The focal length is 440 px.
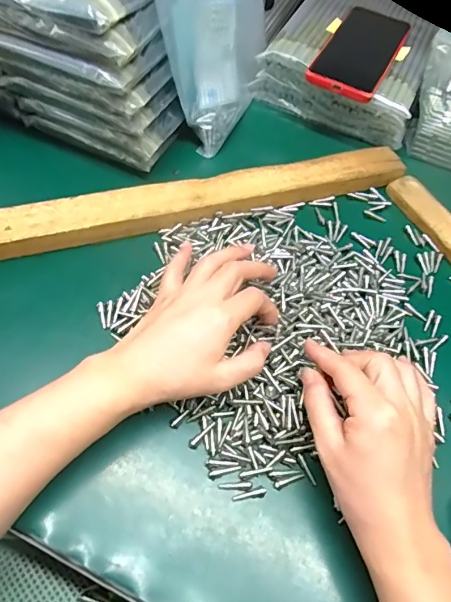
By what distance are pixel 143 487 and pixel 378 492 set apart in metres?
0.16

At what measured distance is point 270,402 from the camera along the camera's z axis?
1.107 ft

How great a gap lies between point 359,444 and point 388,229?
0.27 meters

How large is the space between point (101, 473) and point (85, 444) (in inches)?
1.71

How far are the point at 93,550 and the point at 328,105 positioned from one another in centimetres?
49.6

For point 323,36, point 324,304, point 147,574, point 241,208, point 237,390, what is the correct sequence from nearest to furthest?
point 147,574 < point 237,390 < point 324,304 < point 241,208 < point 323,36

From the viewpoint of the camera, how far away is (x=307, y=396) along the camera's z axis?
31.1cm

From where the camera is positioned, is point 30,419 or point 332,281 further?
point 332,281

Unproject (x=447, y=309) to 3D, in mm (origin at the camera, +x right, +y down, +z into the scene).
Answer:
(213, 8, 420)

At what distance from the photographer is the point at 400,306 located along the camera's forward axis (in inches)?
16.18

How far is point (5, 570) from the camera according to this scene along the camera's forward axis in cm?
35.9

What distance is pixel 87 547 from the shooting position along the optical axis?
29.1 centimetres

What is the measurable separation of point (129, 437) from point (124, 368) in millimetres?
71

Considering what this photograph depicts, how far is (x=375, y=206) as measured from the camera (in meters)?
0.47

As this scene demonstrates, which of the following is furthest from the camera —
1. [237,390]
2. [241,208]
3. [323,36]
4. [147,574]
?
[323,36]

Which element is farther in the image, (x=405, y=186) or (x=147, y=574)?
(x=405, y=186)

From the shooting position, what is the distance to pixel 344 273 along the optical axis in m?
0.42

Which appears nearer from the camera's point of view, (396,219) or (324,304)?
(324,304)

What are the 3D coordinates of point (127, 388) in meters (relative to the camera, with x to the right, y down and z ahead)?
(-0.064, 0.057, 0.288)

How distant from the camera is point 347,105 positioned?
1.648ft

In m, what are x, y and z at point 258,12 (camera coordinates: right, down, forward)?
(0.038, -0.333, 0.506)

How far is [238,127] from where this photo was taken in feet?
1.80

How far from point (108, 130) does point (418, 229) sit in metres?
0.34
